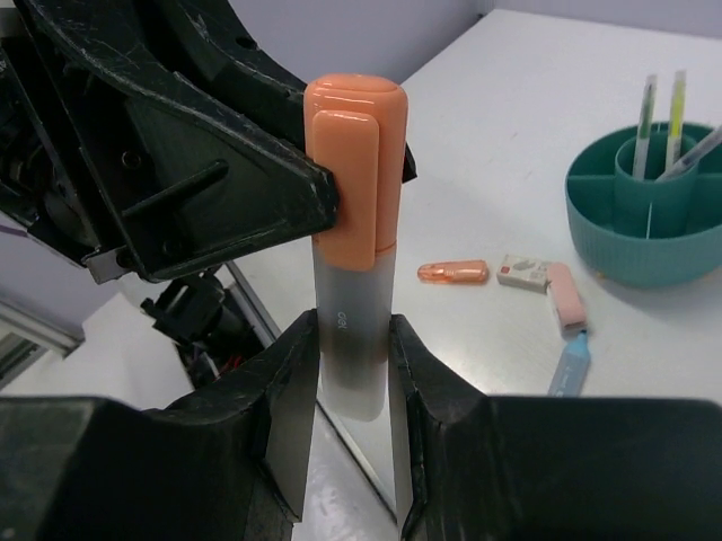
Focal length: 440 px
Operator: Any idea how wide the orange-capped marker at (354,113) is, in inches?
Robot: 0.9 in.
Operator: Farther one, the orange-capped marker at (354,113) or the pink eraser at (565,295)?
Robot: The pink eraser.
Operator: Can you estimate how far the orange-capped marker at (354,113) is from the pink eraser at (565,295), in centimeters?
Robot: 38.4 cm.
